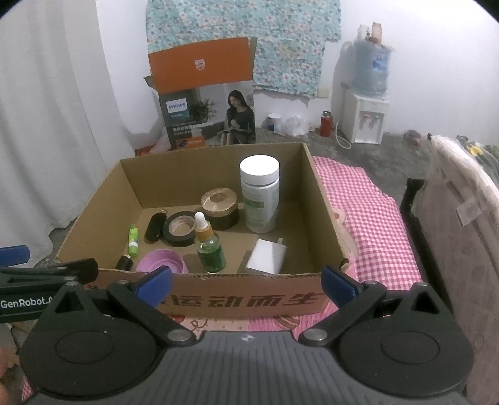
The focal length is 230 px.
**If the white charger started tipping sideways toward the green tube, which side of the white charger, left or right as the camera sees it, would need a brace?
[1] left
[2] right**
1

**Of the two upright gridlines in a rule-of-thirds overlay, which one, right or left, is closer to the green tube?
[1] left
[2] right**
1

